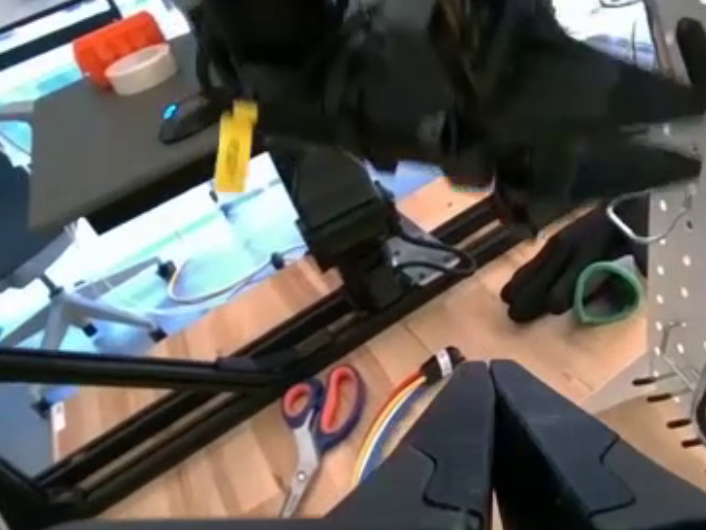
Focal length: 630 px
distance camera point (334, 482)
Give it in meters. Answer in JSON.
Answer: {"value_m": 0.506}
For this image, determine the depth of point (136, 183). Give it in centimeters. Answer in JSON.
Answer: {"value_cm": 83.3}
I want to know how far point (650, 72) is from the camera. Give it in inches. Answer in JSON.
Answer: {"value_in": 8.1}
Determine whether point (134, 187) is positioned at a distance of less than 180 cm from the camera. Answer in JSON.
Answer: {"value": true}
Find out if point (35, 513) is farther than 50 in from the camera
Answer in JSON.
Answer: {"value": false}
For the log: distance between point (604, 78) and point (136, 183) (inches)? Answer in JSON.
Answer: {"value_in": 28.3}
